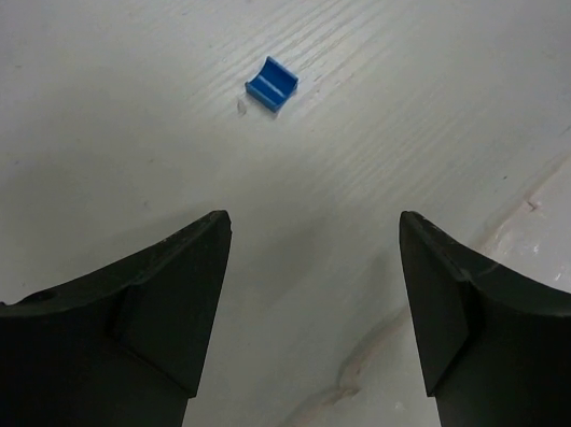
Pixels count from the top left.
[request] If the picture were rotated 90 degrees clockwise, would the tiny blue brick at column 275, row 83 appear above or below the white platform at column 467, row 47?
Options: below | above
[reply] above
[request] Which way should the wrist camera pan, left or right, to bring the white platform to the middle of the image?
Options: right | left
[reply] right
